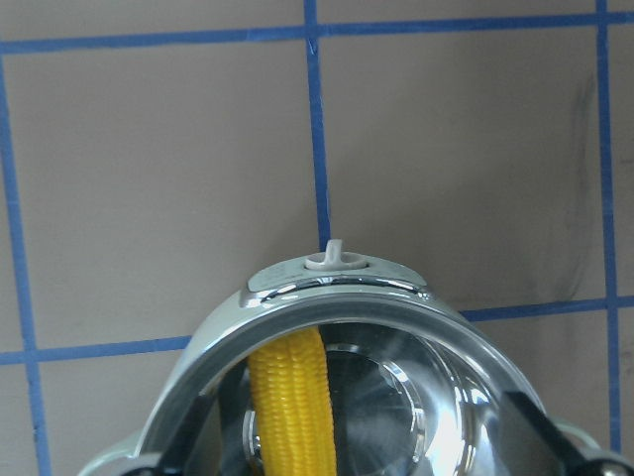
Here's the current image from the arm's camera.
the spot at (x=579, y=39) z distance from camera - 368 mm.
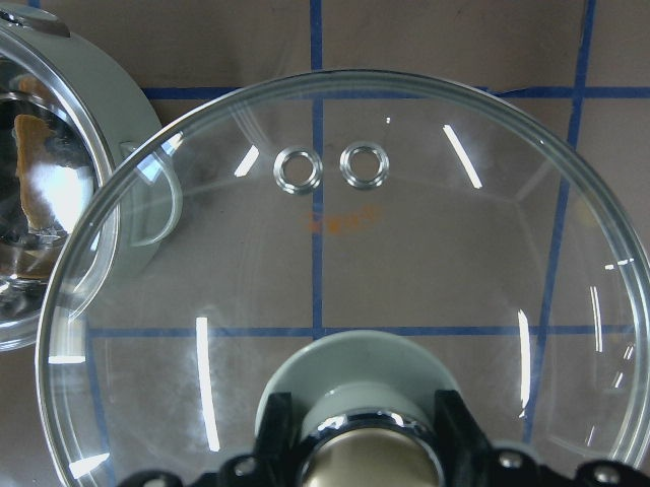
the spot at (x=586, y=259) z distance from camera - 455 mm.
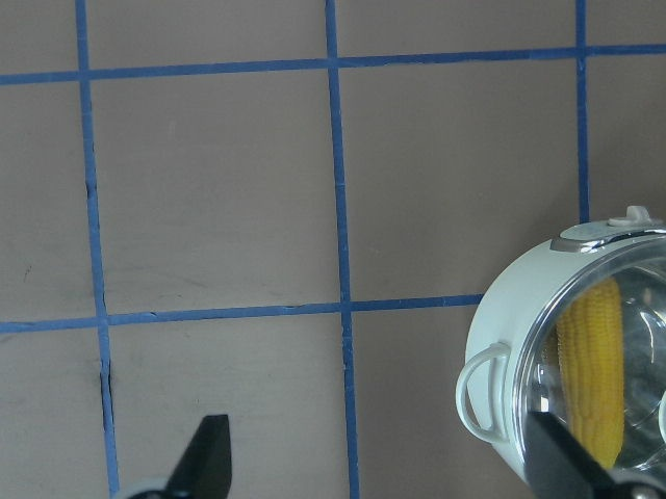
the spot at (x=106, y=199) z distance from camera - 470 mm.
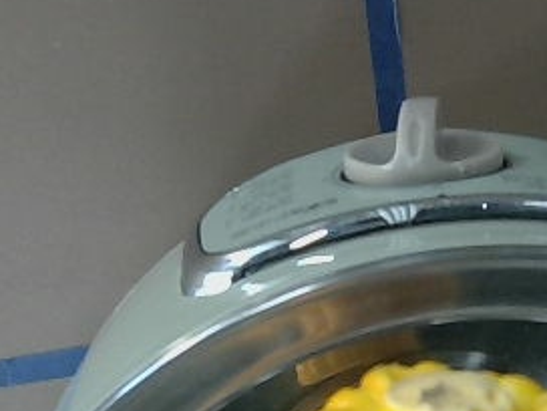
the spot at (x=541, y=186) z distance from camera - 195 mm.
